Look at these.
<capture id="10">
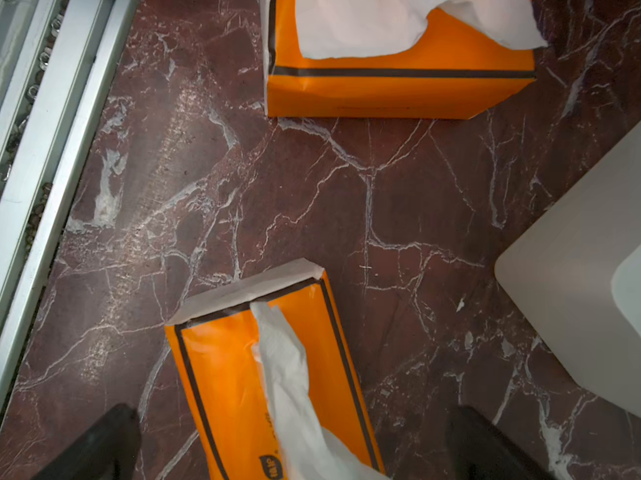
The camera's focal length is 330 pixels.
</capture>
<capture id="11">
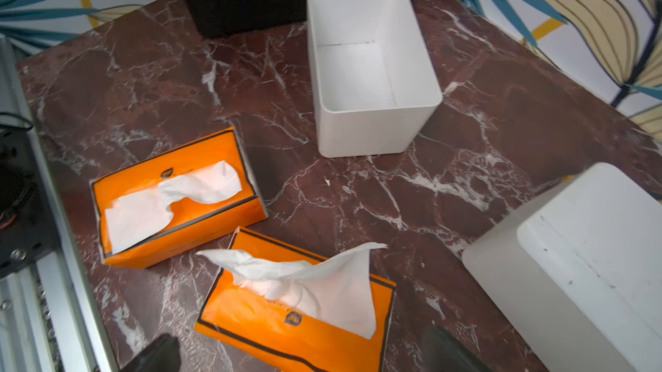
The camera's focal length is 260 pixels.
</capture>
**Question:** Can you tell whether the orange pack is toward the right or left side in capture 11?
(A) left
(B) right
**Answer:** A

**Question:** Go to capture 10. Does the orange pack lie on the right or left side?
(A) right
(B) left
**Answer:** B

